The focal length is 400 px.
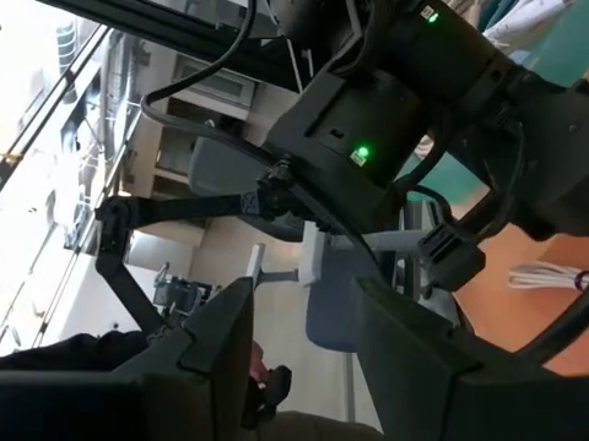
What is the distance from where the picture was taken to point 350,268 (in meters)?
1.24

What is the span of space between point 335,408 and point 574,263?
2.05 metres

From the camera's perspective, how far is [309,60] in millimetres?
239

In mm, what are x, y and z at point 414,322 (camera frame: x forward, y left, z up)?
(77, -23, -20)

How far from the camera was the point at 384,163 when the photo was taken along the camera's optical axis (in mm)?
196

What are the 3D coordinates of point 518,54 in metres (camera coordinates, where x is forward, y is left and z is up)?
(0.341, -0.183, 0.137)

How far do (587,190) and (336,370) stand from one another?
2.21 m

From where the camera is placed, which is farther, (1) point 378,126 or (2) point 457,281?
(2) point 457,281

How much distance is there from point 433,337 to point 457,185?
14.84 inches

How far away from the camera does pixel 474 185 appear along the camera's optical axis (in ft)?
1.31

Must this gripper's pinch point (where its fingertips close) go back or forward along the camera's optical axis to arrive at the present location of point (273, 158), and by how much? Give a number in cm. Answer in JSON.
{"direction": "forward", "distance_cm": 10.0}

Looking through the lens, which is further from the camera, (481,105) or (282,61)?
(282,61)

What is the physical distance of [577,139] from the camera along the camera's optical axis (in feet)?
0.58

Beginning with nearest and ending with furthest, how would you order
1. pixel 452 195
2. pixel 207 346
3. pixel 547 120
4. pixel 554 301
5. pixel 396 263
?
pixel 207 346, pixel 547 120, pixel 554 301, pixel 452 195, pixel 396 263

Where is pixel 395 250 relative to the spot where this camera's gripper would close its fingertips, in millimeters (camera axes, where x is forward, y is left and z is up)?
(1010, -275, -64)

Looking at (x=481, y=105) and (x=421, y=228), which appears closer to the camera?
(x=481, y=105)

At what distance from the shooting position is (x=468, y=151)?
0.22 metres

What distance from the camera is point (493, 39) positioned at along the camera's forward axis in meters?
0.34

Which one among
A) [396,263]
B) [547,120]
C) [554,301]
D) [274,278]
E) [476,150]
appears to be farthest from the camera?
[274,278]

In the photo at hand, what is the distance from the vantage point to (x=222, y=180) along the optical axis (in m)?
1.16

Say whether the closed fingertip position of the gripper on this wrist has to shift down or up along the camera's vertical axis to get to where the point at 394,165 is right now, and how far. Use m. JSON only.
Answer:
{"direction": "up", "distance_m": 0.046}

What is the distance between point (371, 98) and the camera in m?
0.20

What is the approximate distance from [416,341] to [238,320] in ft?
0.11

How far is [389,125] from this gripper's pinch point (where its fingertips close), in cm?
11.7

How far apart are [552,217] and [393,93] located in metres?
0.09

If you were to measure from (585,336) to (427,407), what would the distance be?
279mm

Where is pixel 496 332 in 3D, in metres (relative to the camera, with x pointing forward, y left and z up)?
(0.345, -0.169, -0.095)
